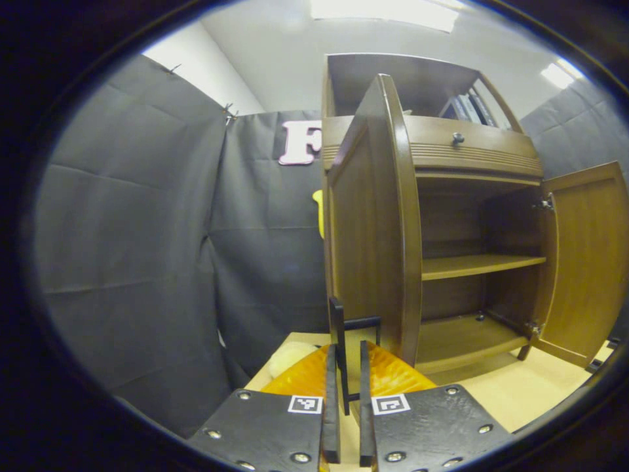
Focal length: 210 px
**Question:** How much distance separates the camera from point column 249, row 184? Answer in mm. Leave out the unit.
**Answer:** 1182

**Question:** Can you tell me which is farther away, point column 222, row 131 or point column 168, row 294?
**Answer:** point column 222, row 131

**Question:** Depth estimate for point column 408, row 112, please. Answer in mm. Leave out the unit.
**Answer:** 692

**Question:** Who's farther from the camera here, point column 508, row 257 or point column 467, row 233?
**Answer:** point column 467, row 233

